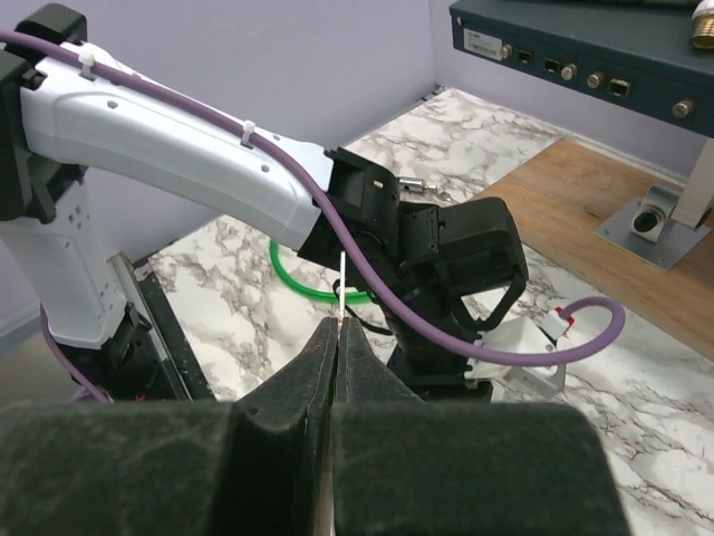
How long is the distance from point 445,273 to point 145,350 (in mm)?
437

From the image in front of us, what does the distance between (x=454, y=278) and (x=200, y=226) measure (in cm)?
63.3

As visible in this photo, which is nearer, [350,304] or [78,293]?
[78,293]

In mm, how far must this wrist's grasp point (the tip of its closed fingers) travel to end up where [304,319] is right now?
462

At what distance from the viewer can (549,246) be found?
1.932 feet

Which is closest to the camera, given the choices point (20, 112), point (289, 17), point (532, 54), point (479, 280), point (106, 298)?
point (20, 112)

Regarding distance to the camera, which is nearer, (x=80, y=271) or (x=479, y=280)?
(x=479, y=280)

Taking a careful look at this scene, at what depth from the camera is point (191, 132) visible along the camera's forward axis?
262 millimetres

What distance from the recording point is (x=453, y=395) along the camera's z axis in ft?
1.25

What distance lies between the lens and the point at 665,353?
0.47 m

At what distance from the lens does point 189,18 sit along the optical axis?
0.64m

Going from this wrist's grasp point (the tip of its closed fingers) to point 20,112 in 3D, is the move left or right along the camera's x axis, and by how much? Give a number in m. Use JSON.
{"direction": "left", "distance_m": 0.182}

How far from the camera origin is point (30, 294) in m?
0.72

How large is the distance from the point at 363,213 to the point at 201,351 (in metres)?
0.41

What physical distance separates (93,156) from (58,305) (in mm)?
227

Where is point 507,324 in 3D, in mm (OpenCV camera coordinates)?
(125, 46, 373)

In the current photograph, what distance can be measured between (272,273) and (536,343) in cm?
43.3

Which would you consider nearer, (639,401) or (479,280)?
(479,280)

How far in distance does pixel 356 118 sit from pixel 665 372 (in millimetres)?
706

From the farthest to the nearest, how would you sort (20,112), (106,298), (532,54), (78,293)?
(106,298) → (78,293) → (532,54) → (20,112)

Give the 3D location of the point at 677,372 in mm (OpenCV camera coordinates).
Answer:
(337, 108, 459)

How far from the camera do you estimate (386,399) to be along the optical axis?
8.0 centimetres

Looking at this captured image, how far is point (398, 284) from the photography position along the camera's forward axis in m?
0.33

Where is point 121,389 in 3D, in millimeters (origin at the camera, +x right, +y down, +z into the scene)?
(-295, 146, 536)

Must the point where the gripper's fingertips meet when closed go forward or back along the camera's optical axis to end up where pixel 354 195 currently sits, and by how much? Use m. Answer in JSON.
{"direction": "forward", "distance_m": 0.151}

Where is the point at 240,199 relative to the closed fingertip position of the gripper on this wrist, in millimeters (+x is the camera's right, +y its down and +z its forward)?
(-71, -65, 133)

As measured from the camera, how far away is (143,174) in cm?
27.3
